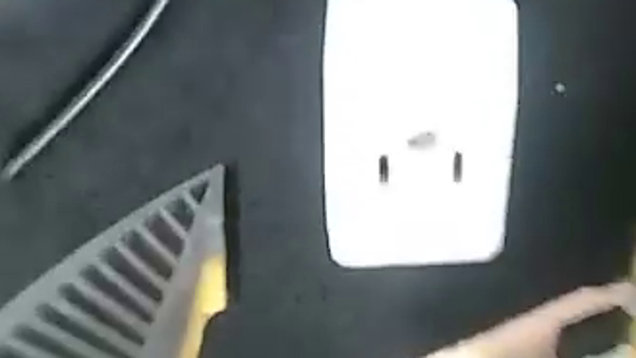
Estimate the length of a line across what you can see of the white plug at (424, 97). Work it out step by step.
Actual span ≈ 3.0 cm
Edge pixels: (323, 97), (517, 97)
Apparent span = 517 − 323 = 194 px
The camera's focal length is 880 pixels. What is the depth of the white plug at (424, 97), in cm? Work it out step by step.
Distance = focal length × actual span ÷ apparent span = 880 × 3.0 ÷ 194 = 13.6 cm
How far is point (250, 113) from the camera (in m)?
0.158
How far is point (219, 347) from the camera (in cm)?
18.5
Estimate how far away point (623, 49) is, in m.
0.155
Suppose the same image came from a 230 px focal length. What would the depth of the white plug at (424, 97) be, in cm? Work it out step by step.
Distance = focal length × actual span ÷ apparent span = 230 × 3.0 ÷ 194 = 3.6 cm
